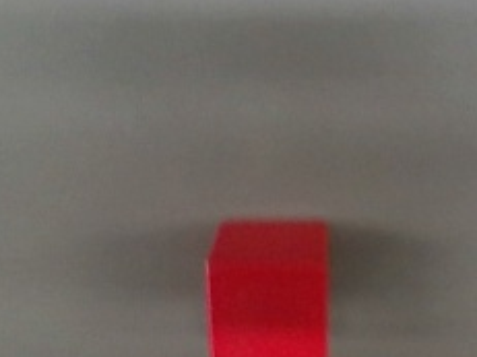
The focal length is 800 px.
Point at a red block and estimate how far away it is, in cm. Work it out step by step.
Pixel: (265, 263)
Endpoints: (207, 295), (327, 295)
Size in the image = 327 - 207 = 120 px
Real size ~ 4.6 cm
Distance = focal length * real size / size in the image = 800 * 4.6 / 120 = 30.7 cm
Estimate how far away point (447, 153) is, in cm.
33.9
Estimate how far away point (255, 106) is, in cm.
33.4
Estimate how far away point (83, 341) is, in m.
0.376
